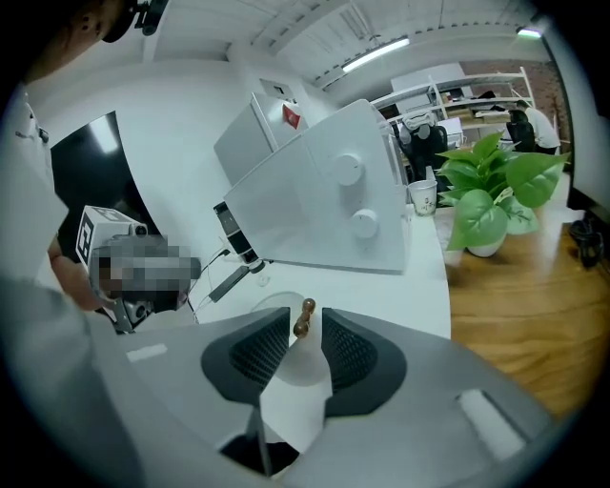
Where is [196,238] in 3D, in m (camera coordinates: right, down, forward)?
(-0.744, -0.017, 0.851)

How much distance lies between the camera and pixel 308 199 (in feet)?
0.772

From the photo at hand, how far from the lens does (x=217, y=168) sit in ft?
3.096

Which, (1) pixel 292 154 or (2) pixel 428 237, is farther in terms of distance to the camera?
(2) pixel 428 237

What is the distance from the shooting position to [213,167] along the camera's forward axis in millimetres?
922

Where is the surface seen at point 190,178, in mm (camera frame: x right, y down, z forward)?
(-806, -438, 802)

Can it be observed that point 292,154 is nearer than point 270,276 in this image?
Yes

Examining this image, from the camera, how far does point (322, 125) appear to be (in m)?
0.153

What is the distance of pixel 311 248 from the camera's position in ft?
0.993

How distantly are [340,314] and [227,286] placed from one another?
44.9cm

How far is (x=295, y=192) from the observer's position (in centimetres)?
24.2

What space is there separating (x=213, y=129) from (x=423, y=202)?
4.739 feet

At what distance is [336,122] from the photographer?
14.2cm

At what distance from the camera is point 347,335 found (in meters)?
0.074

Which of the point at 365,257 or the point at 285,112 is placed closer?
the point at 365,257

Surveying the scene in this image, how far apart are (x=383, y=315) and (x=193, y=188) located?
3.943 feet

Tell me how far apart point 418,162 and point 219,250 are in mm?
1948
